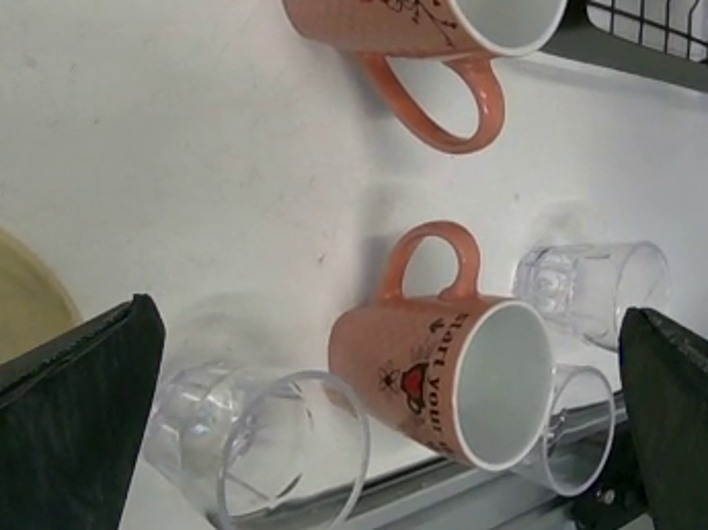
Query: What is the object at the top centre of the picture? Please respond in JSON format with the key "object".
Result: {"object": "mug"}
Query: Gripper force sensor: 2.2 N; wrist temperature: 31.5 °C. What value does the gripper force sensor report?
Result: 2.2 N
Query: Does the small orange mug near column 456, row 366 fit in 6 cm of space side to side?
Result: No.
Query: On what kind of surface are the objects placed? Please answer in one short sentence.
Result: The objects are placed on a white, flat surface.
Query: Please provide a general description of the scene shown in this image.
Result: The image shows several drinking vessels, including two orange-pink mugs with printed decorations and a number of clear, transparent cups. Dark gripper fingers are visible at the left and right edges, and part of a dark rack or basket with a wire grid appears in the upper right corner.
